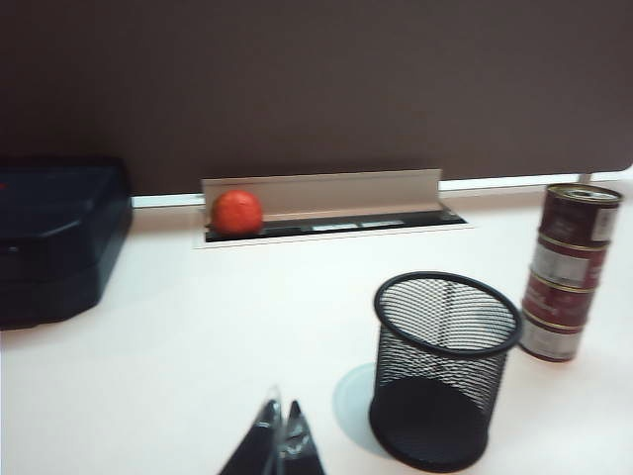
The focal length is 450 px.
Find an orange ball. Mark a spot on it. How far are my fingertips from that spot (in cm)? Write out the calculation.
Where the fingertips would meet: pixel (280, 418), depth ≈ 9.5 cm
Orange ball: pixel (238, 211), depth ≈ 58.8 cm
Forward = object depth − fingertip depth = 58.8 − 9.5 = 49.3 cm
Right of the fingertips ≈ -10.4 cm
Down from the fingertips ≈ -7.4 cm
Distance = √(forward² + right² + down²) = √(49.3² + (-10.4)² + (-7.4)²) = 50.9 cm
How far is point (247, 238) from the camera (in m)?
0.592
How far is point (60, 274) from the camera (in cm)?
40.5
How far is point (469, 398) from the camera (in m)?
0.270
